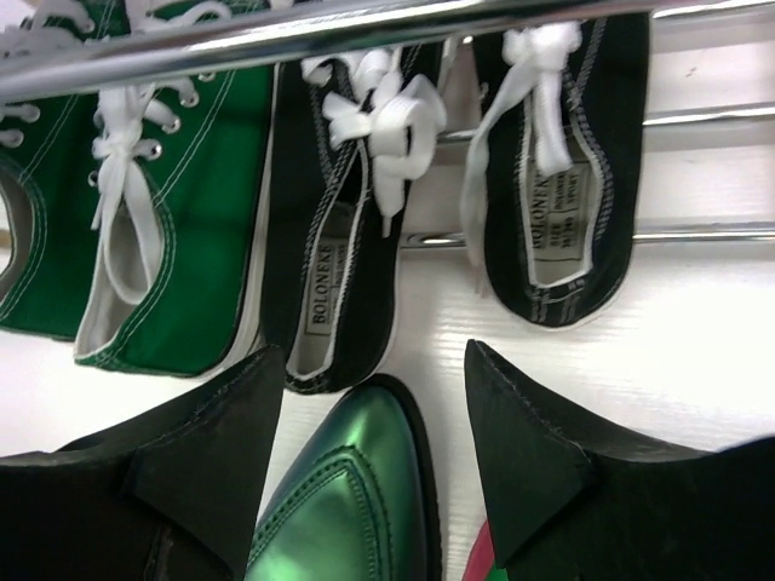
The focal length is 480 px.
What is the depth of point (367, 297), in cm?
19.9
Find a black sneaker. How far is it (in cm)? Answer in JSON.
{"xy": [552, 166], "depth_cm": 17.2}
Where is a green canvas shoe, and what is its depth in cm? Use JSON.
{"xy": [182, 148], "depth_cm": 23.1}
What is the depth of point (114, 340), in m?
0.203
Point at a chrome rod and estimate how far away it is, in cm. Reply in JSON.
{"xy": [748, 230], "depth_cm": 23.7}
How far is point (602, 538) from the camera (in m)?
0.059
